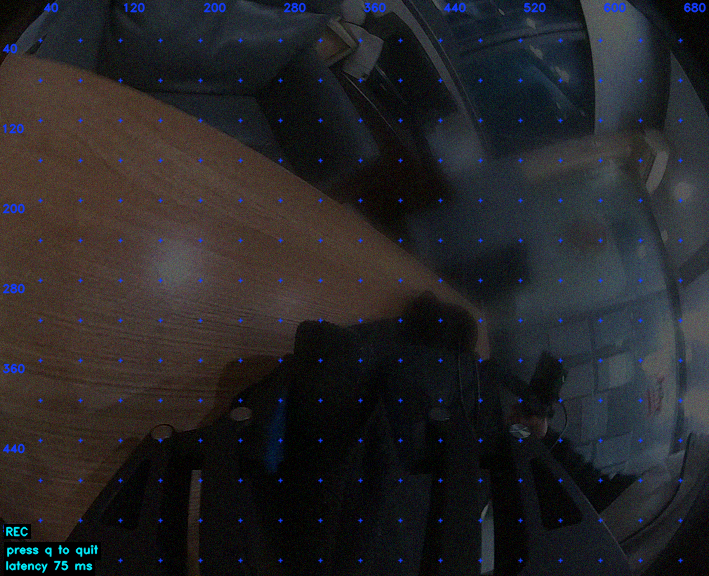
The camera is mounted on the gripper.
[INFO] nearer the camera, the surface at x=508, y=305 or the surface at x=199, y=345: The surface at x=199, y=345
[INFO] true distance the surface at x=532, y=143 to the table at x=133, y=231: 2412 millimetres
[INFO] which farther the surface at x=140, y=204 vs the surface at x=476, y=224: The surface at x=476, y=224
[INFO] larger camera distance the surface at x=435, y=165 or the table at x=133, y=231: The surface at x=435, y=165
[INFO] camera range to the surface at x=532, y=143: 1524 millimetres
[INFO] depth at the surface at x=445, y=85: 851 millimetres
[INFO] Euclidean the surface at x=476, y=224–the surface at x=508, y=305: 630 millimetres
